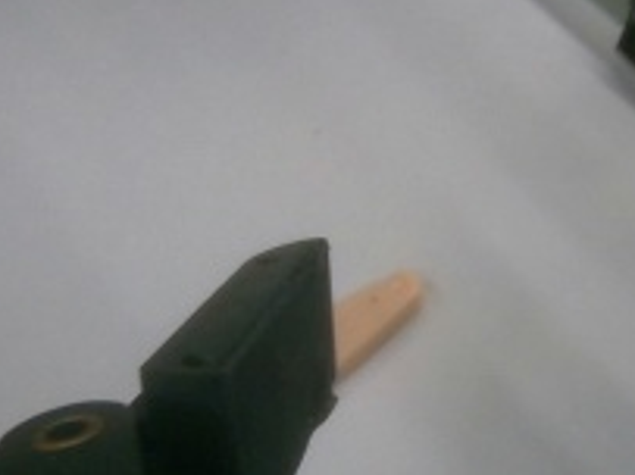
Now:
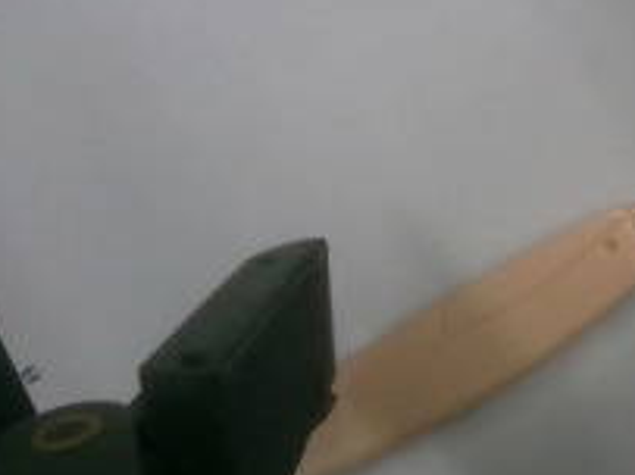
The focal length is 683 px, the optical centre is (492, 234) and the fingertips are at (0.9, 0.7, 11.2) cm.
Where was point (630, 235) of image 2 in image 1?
[388, 291]
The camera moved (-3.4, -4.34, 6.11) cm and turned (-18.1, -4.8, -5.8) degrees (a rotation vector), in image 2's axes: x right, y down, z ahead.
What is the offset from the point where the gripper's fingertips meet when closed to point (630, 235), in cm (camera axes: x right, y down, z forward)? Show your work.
In image 1: (388, 291)
Lens distortion: small
Without the rotation = (388, 291) rotated by (18.1, 4.8, 5.8) degrees = (450, 65)
Shift in x = 450 − 630 = -180 px
Pixels from centre = 450 − 492 = -42 px
Depth = (focal length × move right − pixels from centre × move ahead) ÷ shift = (683 × (-3.4) − (-42) × 6.11) ÷ (-180) = (-2322.2 − (-256.62)) ÷ (-180) = -2065.58 ÷ (-180) = 11.5 cm
Right of the camera = (x − centre x) × depth ÷ focal length = (630 − 492) × 11.5 ÷ 683 = 2.3 cm
Down from the camera = (y − centre y) × depth ÷ focal length = (235 − 234) × 11.5 ÷ 683 = 0.0 cm
From the fingertips = (right, down, depth) − fingertips = (2.3, 0.0, 11.5) − (0.9, 0.7, 11.2) = (1.4, -0.7, 0.3) cm
Between the fingers? yes
